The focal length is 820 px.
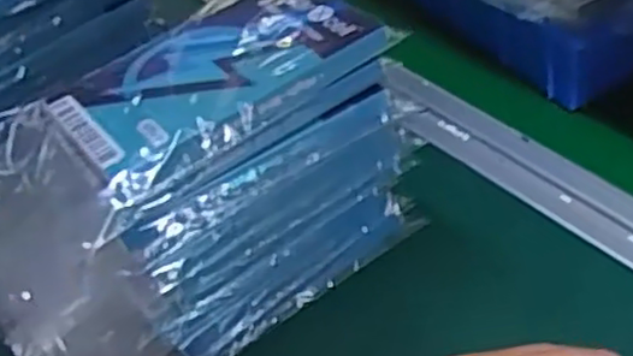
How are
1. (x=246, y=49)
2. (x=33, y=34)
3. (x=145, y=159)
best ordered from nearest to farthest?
(x=145, y=159) → (x=246, y=49) → (x=33, y=34)

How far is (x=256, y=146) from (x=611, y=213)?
0.741 feet

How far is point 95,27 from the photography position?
1.936 feet

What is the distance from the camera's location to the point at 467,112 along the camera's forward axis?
546 millimetres

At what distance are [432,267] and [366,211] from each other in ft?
0.178

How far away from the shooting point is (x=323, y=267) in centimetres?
42.8

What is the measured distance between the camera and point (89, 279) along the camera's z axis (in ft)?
1.164

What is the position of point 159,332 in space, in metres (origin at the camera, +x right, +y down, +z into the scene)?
(-0.072, 0.072, 0.386)

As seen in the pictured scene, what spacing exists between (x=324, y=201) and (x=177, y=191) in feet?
0.268

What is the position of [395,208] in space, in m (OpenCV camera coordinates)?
(0.044, 0.017, 0.452)

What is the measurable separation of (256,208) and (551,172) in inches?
8.05

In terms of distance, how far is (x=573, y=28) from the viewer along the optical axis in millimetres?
478

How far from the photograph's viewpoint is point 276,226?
1.271ft

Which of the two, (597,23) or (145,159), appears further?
(597,23)

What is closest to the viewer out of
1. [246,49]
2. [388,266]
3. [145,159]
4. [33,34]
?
[145,159]

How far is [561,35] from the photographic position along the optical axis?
18.95 inches

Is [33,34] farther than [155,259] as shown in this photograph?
Yes

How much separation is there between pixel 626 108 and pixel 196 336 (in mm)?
312

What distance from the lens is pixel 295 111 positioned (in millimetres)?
358

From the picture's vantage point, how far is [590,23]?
0.472 m

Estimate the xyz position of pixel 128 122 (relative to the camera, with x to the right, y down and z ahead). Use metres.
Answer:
(-0.078, -0.023, 0.352)

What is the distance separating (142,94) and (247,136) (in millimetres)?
52
